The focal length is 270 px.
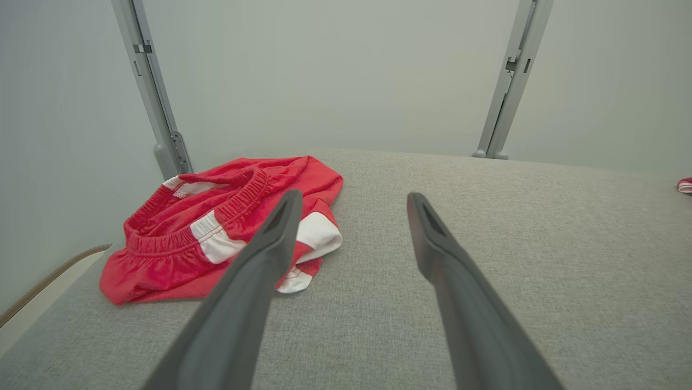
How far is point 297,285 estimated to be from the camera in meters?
0.212

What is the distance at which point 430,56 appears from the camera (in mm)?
686

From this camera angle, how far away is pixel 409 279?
228 mm

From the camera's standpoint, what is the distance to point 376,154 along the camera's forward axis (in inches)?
17.96

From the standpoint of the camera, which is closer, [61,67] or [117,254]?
[117,254]

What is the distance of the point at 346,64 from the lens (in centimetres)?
71.4

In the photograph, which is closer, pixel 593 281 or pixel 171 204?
pixel 593 281

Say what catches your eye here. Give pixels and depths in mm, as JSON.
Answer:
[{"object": "crumpled garment", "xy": [216, 233], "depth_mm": 216}]

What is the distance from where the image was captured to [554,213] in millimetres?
306

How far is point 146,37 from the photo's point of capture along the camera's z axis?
69.8cm

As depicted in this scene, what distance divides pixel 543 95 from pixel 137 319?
36.66 inches

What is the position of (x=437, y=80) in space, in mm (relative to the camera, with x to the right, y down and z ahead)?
(251, -290, 715)

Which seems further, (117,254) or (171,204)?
(171,204)

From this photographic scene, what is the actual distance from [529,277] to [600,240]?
0.115 m

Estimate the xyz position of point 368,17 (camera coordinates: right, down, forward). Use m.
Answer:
(0.059, -0.425, 0.651)

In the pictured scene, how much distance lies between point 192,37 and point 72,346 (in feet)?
2.528

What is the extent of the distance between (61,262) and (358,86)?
770 mm

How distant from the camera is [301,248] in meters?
0.210
